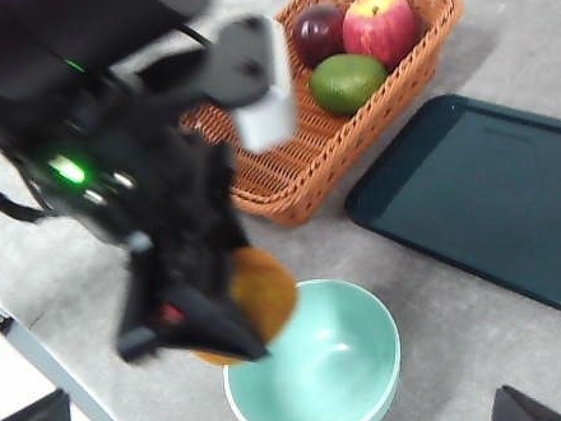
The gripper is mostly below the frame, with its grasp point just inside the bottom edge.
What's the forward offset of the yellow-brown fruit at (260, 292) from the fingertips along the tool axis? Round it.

17 centimeters

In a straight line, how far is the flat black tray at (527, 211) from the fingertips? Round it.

38 centimeters

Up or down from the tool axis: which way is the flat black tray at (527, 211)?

down

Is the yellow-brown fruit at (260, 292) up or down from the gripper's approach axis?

down

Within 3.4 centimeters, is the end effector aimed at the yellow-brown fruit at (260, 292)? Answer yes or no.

no

